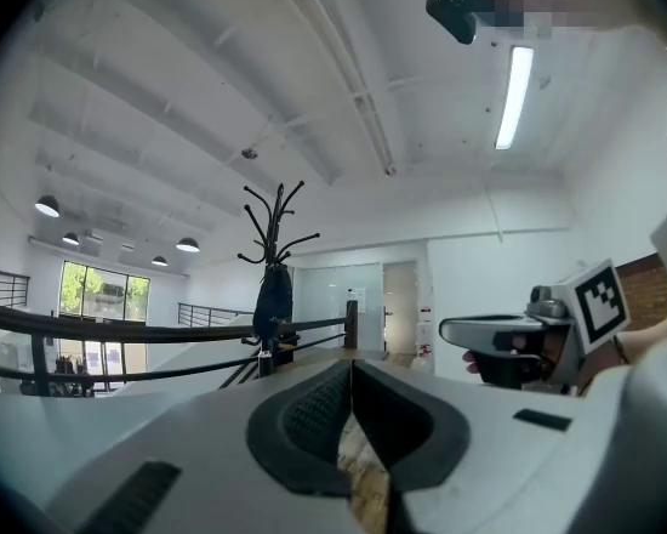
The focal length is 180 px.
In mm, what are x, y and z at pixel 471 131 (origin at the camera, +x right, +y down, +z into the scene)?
(1996, -2021, 1908)

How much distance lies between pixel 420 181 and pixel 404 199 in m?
0.46

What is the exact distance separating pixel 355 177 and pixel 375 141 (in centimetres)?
106.5

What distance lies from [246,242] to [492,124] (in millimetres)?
5443

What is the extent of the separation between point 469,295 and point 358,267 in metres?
2.90

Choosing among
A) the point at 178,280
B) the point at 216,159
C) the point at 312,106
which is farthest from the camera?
the point at 178,280

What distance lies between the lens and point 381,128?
6.795 ft

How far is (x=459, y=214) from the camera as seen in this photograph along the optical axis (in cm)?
242.8

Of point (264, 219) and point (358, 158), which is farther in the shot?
point (264, 219)

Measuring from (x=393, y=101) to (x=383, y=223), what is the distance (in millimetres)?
1792

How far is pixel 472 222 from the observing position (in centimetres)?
231.4

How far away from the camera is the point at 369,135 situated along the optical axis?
86.34 inches

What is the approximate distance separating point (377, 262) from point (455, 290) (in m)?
2.40

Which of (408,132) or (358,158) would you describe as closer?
(408,132)

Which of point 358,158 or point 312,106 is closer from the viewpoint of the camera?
point 312,106

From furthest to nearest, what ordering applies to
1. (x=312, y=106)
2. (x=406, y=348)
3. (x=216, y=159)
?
(x=406, y=348)
(x=216, y=159)
(x=312, y=106)

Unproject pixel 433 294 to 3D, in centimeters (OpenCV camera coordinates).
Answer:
(149.0, 41.2, 248.9)

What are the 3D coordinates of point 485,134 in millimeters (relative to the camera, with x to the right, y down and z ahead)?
(2244, -2018, 1854)

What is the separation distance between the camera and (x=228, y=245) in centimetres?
471.7

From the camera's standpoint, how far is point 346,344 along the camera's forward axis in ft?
8.96

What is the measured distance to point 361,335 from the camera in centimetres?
441.8

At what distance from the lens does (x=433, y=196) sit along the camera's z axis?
2.66m

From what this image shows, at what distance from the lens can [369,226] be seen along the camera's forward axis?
3037mm
